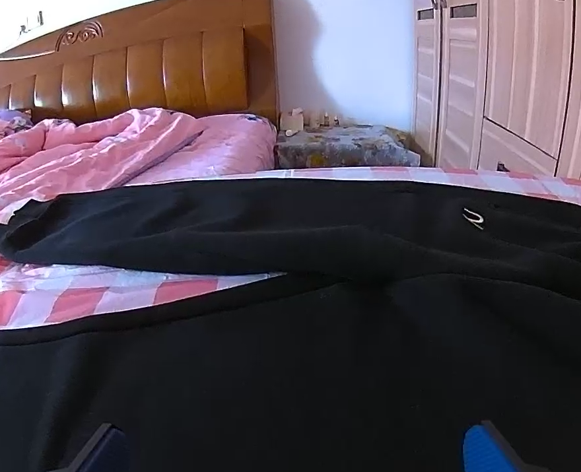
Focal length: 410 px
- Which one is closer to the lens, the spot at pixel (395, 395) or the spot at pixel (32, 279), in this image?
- The spot at pixel (395, 395)
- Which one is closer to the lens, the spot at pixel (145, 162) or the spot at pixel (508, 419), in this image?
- The spot at pixel (508, 419)
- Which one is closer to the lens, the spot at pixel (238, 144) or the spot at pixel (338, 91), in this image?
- The spot at pixel (238, 144)
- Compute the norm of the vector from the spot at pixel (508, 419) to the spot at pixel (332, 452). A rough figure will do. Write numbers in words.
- One hundred thirteen millimetres
